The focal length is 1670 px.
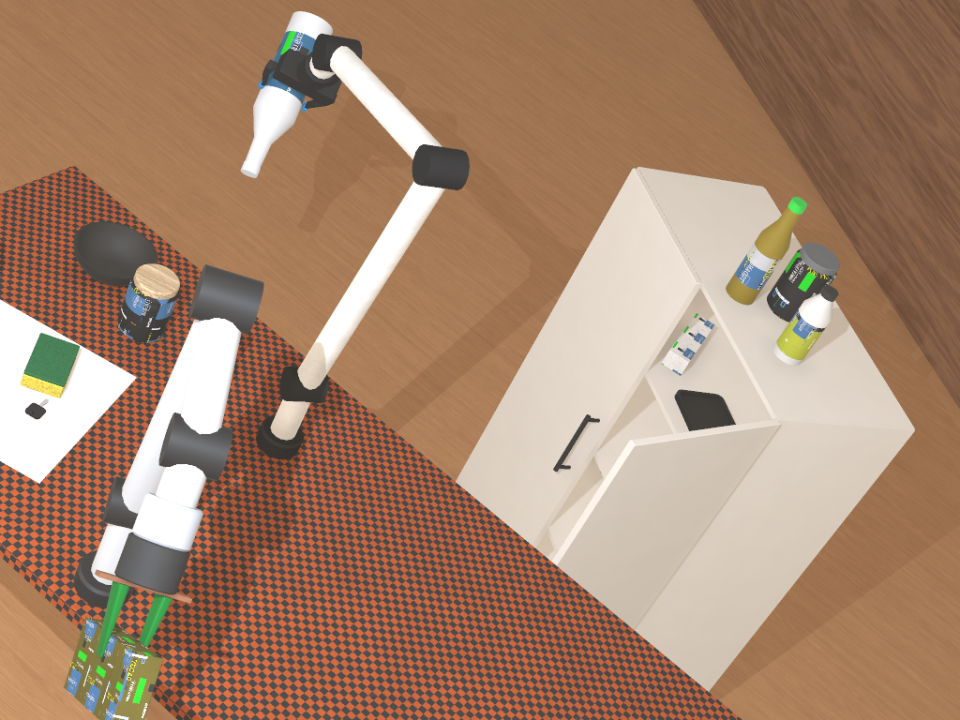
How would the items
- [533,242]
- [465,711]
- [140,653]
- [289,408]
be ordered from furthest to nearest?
[533,242] > [289,408] > [465,711] > [140,653]

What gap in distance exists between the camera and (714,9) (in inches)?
252.45

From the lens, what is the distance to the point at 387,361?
4195 millimetres

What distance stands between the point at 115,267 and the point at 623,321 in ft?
3.361

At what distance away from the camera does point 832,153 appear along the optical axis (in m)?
5.732

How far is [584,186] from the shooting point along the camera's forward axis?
204.53 inches

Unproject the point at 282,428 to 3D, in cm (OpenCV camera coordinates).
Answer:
(-32.5, 11.3, 275.7)

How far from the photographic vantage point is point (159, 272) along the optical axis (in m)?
2.827

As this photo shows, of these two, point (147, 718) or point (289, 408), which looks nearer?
point (289, 408)

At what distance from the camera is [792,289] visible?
3.149m

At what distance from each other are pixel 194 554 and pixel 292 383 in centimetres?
31.8

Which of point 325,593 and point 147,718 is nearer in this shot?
point 325,593

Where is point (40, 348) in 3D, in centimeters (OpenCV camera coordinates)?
(-70.9, -1.9, 270.3)

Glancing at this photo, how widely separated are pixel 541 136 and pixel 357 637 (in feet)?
9.821

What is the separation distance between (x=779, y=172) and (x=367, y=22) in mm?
1513

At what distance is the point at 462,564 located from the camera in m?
2.775

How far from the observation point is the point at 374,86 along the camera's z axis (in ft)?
8.228
